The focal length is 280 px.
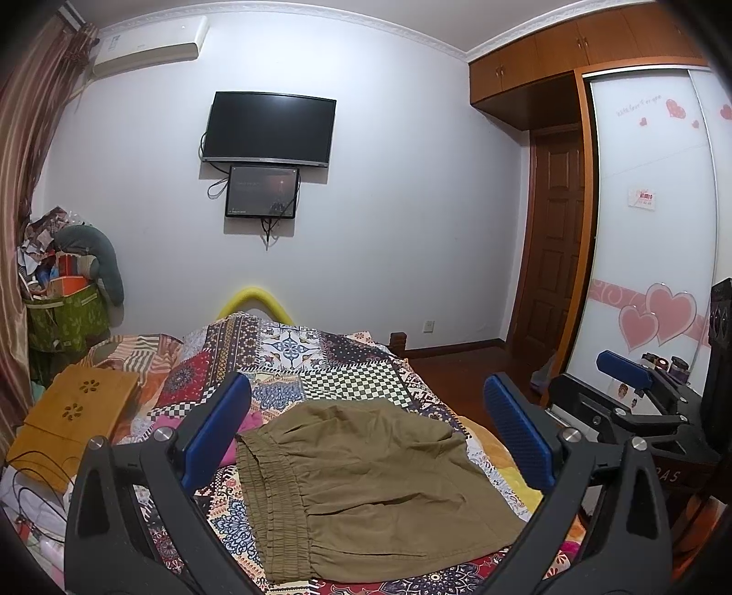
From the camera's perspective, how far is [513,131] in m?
1.963

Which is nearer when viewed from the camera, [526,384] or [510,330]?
[526,384]

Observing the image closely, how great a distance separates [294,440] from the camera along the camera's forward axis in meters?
0.439

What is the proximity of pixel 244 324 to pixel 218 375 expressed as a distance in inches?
10.28

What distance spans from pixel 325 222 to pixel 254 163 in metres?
0.552

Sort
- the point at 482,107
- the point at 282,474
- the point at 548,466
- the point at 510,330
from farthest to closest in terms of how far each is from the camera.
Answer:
1. the point at 510,330
2. the point at 482,107
3. the point at 282,474
4. the point at 548,466

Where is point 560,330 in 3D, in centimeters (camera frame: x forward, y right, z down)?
(177.7, 147.5, 27.0)

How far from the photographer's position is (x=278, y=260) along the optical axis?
1.588m

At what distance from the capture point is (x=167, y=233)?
129.4 cm

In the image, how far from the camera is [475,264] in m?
2.126

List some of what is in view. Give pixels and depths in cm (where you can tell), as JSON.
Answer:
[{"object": "TV", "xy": [270, 128], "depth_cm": 130.2}, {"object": "wooden lap table", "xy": [73, 421]}, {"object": "wardrobe", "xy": [654, 238]}, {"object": "patchwork bedspread", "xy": [320, 362], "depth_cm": 81.0}]

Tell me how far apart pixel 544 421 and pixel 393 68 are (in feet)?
7.047

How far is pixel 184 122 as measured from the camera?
1152mm

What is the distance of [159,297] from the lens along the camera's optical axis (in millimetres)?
1351

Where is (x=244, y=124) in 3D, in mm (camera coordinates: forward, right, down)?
(1241, -682, -944)

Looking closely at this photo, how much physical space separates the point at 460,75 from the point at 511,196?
3.696ft

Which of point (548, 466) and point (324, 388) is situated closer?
point (548, 466)

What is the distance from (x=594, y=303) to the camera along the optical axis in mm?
1057
